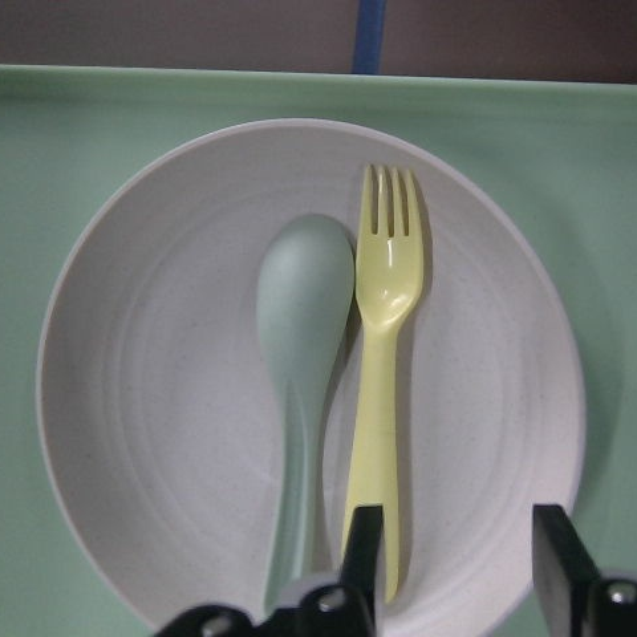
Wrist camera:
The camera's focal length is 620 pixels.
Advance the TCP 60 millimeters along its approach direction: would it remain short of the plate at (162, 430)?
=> Yep.
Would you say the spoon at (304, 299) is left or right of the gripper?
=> left
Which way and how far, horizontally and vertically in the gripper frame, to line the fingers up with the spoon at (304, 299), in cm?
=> left by 4.9, up by 5.9
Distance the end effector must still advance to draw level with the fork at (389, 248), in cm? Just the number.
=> 6.3
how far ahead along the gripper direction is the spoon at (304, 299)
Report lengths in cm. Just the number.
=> 5.8
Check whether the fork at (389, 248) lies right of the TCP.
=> Nope.
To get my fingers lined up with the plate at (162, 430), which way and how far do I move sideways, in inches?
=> left by 4.3
